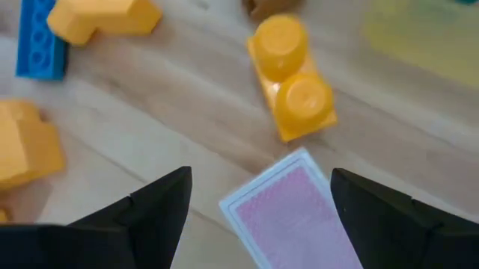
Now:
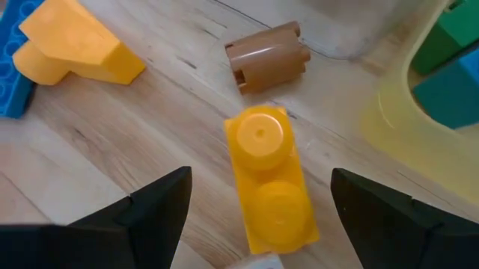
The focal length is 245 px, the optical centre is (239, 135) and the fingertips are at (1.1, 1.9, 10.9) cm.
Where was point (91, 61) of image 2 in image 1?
[118, 11]
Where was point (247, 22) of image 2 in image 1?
out of view
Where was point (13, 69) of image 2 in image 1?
[46, 36]
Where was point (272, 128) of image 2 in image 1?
[291, 29]
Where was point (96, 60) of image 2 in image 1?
[122, 9]
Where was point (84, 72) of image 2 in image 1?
[110, 26]
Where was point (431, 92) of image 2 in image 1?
out of view
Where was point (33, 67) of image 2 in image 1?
[65, 27]
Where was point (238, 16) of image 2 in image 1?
out of view
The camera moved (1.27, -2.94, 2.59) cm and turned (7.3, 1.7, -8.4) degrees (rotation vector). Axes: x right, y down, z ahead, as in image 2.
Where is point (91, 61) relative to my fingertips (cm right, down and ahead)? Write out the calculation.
Same point in image 1: (118, 11)
Lens distortion: small
Without the rotation = (118, 11) rotated by (-7.3, -1.7, 8.4) degrees = (133, 31)
Shift in x = 133 − 91 = 42 px
Pixels from centre = 133 − 239 = -106 px
Depth = (focal length × move right − pixels from centre × move ahead) ÷ shift = (245 × 1.27 − (-106) × 2.59) ÷ 42 = (311.15 − (-274.54)) ÷ 42 = 585.69 ÷ 42 = 13.9 cm
Right of the camera ≈ -8.5 cm
Down from the camera ≈ -4.3 cm
Offset = (right, down, depth) − fingertips = (-8.5, -4.3, 13.9) − (1.1, 1.9, 10.9) = (-9.6, -6.2, 3.0) cm
Between the fingers? no
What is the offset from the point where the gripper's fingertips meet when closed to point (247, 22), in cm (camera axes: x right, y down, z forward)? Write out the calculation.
Same point in image 1: out of view, so can't triangulate
Depth ≈ 16.9 cm
Right of the camera = (x − centre x) × depth ÷ focal length = (247 − 239) × 16.9 ÷ 245 = 0.6 cm
Down from the camera = (y − centre y) × depth ÷ focal length = (22 − 135) × 16.9 ÷ 245 = -7.8 cm
Offset = (right, down, depth) − fingertips = (0.6, -7.8, 16.9) − (1.1, 1.9, 10.9) = (-0.5, -9.7, 6.0) cm
Between the fingers? no
